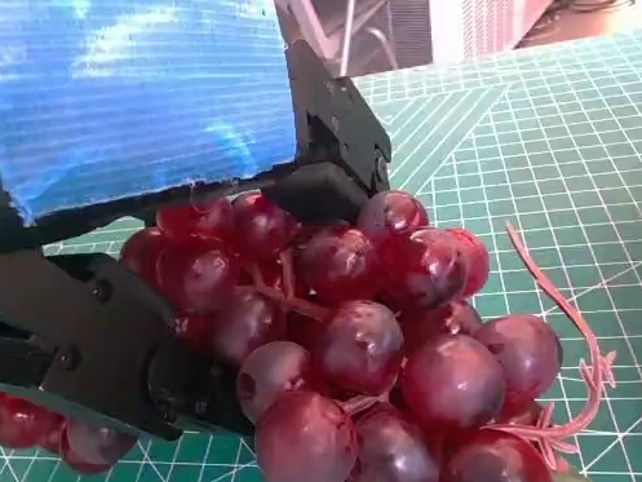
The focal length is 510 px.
The range from the camera to the grapes at (x=379, y=358) is 90 mm.
Of the surface at (x=406, y=377) and the surface at (x=633, y=79), the one sitting further away is the surface at (x=633, y=79).
From the viewpoint of this photo, the surface at (x=454, y=177) is 217 mm away.
